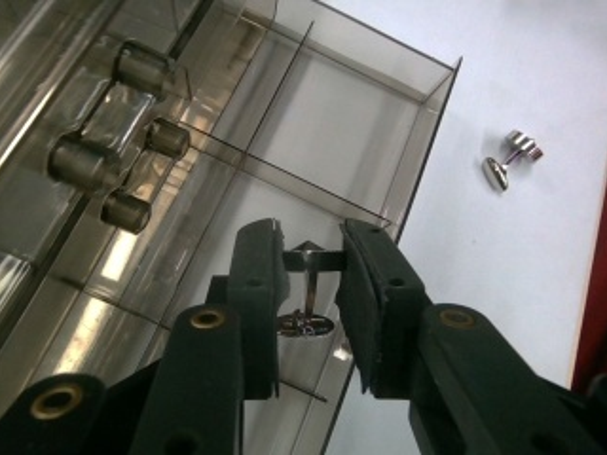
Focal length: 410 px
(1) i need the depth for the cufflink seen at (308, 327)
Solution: around 10.8 centimetres
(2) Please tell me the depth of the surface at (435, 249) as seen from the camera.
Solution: around 18.8 centimetres
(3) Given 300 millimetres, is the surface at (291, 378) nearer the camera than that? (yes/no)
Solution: yes
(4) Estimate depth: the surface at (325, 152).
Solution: around 18.9 centimetres
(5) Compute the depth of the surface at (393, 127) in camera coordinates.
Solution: around 20.0 centimetres
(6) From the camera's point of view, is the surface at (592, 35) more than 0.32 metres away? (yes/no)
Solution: no
